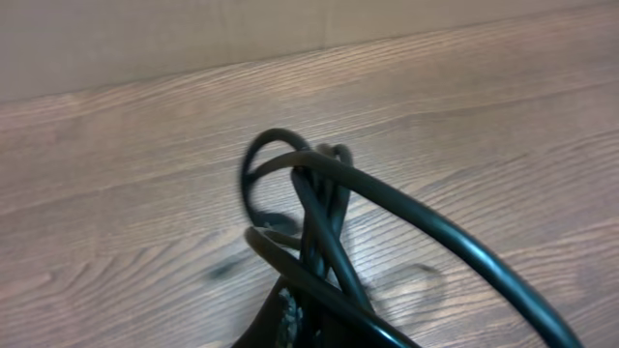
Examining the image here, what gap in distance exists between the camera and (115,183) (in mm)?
400

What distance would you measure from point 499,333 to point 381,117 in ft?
1.004

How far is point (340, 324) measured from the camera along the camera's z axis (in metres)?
0.063

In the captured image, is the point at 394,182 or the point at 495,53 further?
the point at 495,53

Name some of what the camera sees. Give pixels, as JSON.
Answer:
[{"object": "cables", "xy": [314, 188]}]

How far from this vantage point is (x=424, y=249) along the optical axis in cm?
38.6

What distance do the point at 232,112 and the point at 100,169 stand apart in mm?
188

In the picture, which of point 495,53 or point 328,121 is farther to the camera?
point 495,53

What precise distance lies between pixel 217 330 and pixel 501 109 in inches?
19.66

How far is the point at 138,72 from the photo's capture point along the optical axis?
45.7 cm

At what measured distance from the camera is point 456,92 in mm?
490

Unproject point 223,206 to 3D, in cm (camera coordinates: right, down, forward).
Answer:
(-10.9, 4.0, 39.5)

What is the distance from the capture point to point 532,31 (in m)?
0.558

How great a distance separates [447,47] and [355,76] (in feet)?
0.578

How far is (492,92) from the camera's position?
1.622 ft

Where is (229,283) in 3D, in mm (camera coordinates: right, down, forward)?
(-92, 125, 358)

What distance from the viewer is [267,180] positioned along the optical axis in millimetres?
412

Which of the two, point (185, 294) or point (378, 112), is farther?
point (378, 112)
